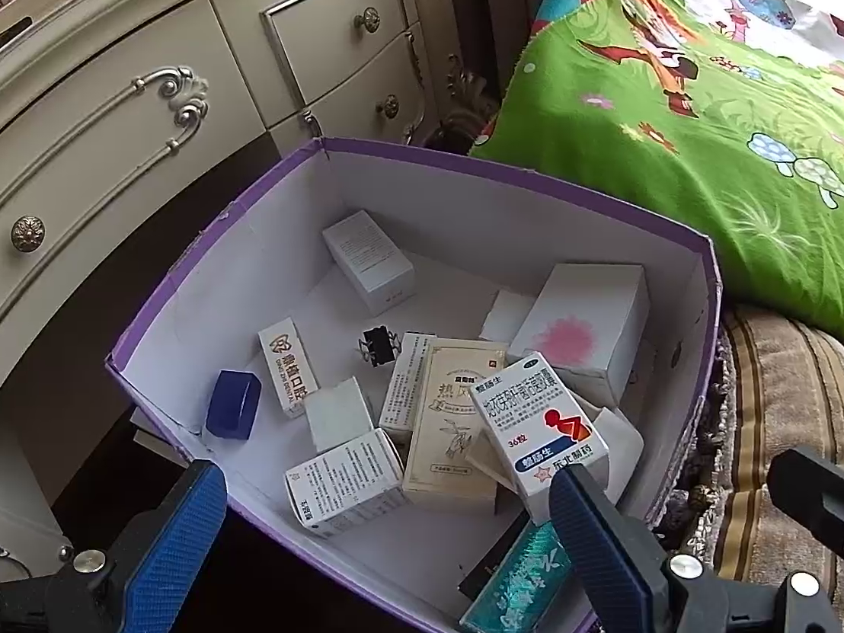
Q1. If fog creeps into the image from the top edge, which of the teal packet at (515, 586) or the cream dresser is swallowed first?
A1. the cream dresser

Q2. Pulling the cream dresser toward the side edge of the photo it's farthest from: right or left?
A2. right

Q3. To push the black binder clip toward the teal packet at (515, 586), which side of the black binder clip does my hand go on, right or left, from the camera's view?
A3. left

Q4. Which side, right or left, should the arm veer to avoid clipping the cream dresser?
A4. right

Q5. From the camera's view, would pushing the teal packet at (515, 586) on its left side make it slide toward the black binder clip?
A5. no

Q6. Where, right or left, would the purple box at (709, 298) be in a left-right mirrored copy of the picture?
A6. left

